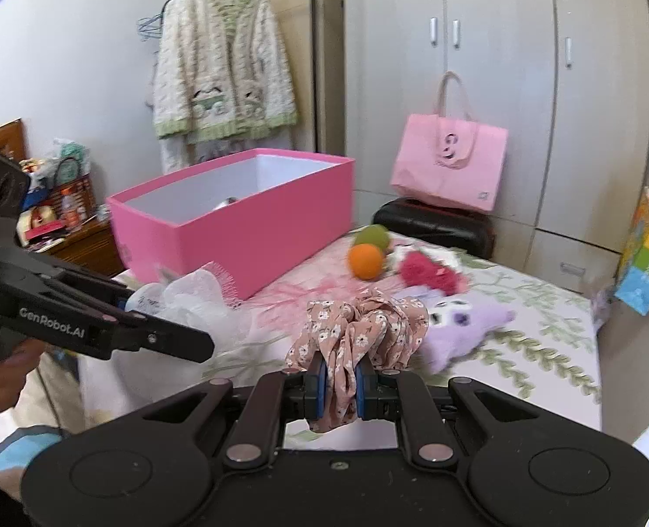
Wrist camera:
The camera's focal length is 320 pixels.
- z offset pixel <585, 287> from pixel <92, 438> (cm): 81.4
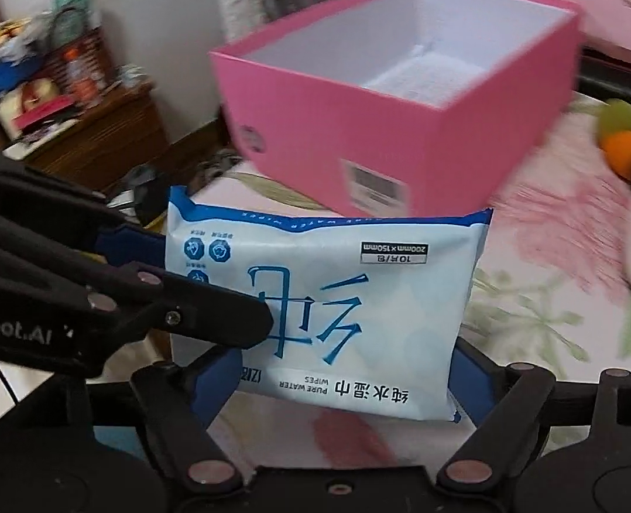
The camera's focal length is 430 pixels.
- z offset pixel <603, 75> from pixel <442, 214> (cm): 43.8
